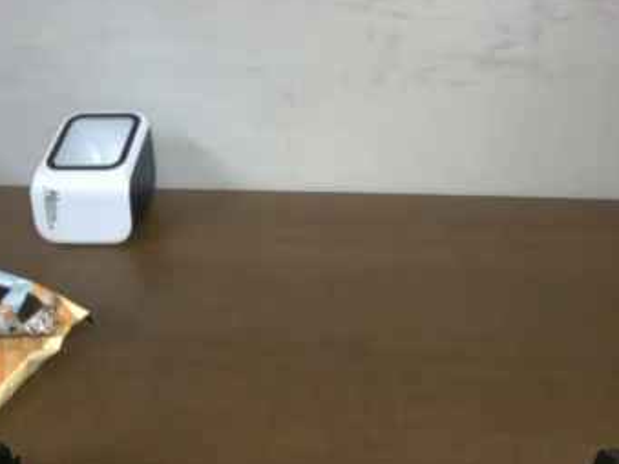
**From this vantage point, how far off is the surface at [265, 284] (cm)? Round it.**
47

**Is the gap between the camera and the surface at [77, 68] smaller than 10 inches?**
no

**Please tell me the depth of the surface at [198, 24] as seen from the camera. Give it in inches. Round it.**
23

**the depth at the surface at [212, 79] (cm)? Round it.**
59

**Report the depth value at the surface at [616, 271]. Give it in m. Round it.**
0.48

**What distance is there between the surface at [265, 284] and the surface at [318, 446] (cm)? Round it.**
18

